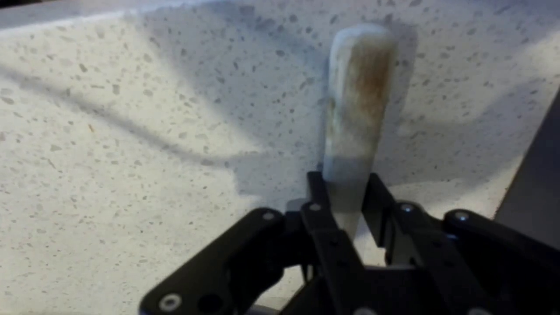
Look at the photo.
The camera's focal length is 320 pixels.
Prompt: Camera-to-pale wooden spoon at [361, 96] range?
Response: 12.5 centimetres.

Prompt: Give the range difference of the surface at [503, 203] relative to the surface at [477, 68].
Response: 6.6 centimetres.

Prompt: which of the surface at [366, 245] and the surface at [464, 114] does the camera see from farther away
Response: The surface at [366, 245].

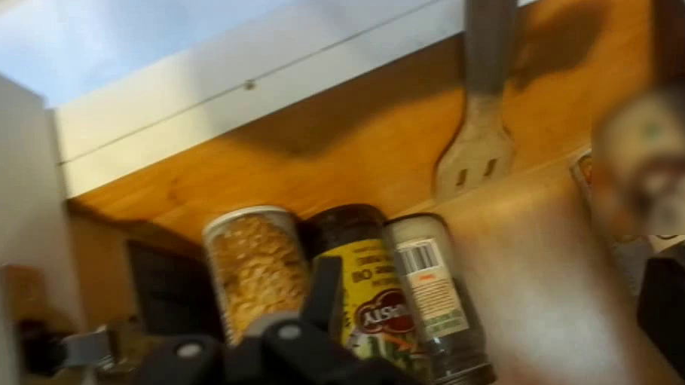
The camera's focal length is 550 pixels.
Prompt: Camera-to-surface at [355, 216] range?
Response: 37.0 centimetres.

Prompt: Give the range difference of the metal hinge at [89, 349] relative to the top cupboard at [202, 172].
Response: -5.6 centimetres.

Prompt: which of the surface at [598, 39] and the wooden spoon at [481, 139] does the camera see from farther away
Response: The wooden spoon at [481, 139].

